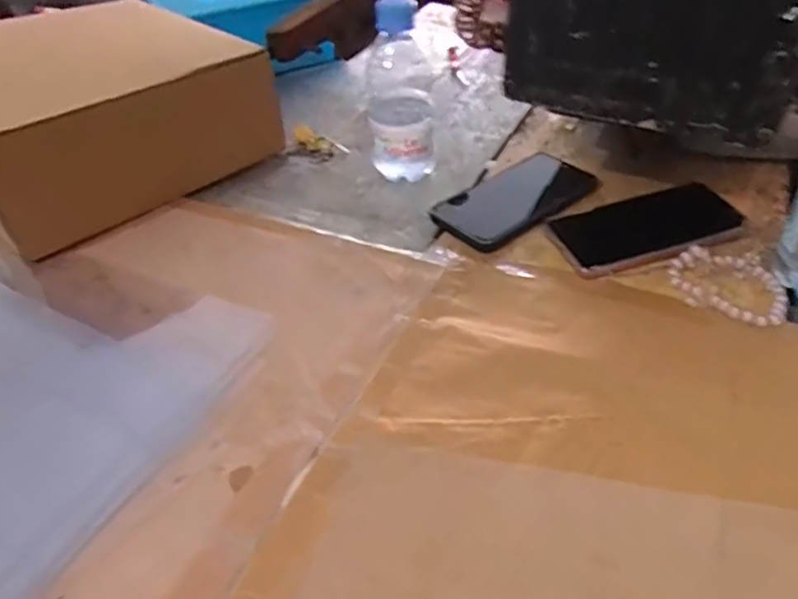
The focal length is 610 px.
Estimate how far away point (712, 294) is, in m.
0.459
